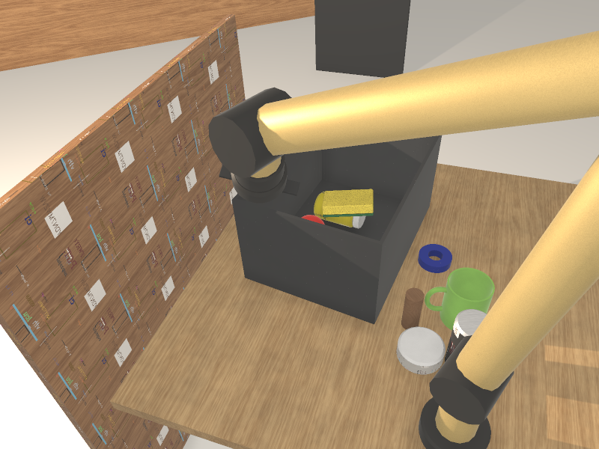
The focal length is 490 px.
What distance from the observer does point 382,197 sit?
50.07 inches

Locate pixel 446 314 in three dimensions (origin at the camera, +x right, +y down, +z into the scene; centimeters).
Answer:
(28.3, 17.4, 95.3)

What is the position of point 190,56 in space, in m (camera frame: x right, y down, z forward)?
(-0.250, -0.386, 1.136)

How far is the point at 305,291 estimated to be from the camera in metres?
1.015

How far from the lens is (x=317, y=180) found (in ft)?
4.292

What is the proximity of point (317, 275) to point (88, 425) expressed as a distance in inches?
22.70

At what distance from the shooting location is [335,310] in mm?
1008

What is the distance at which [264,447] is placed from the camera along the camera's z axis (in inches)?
31.72

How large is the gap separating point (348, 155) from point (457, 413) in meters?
0.718

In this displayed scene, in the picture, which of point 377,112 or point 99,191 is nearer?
point 377,112

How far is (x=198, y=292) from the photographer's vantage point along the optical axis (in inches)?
41.70

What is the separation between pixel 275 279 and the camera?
1.038 metres

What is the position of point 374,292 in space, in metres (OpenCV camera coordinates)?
(0.140, 0.127, 0.919)

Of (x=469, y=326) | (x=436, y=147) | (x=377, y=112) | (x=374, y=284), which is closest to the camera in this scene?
(x=377, y=112)

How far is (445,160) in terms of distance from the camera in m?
2.587

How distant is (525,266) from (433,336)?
0.428m

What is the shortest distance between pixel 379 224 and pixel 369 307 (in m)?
0.297

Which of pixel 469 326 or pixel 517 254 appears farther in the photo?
pixel 517 254

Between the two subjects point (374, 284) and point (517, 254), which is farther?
point (517, 254)

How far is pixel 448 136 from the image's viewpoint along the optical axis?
2758mm

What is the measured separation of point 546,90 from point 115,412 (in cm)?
109.3

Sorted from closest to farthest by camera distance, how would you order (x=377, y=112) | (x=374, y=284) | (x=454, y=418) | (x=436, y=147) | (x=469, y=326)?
1. (x=377, y=112)
2. (x=454, y=418)
3. (x=469, y=326)
4. (x=374, y=284)
5. (x=436, y=147)

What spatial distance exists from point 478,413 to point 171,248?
81.1 centimetres
